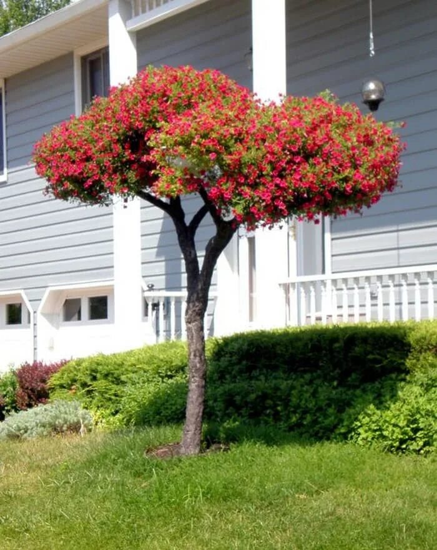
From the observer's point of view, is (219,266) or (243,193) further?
(219,266)

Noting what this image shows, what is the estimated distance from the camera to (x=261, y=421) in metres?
9.16

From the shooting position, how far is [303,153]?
721cm

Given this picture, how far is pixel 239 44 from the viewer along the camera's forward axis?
45.7ft

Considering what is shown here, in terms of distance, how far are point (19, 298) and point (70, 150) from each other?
10.9 meters

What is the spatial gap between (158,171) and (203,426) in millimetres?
2647

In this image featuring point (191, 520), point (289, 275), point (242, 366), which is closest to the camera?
point (191, 520)

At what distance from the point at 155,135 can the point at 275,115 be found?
3.00 feet

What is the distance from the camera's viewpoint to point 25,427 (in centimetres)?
1069

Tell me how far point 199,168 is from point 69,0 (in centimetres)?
3107

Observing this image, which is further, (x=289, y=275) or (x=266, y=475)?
(x=289, y=275)

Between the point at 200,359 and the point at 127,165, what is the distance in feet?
5.39

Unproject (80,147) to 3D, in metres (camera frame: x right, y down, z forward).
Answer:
(-1.06, -0.99, 7.88)

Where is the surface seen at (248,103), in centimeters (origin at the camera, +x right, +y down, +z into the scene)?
(22, -127, 754)

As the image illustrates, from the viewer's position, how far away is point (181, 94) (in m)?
7.74

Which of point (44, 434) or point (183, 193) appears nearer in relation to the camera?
point (183, 193)

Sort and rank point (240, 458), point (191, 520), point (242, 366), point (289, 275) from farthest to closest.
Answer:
point (289, 275) > point (242, 366) > point (240, 458) > point (191, 520)

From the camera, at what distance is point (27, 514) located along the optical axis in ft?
22.7

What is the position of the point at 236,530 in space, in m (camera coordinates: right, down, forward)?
(0.11, 1.54, 6.17)

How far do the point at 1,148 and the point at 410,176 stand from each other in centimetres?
928

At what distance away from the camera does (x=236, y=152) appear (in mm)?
7094

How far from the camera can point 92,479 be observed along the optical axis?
7.61 meters

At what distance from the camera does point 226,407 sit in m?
9.49
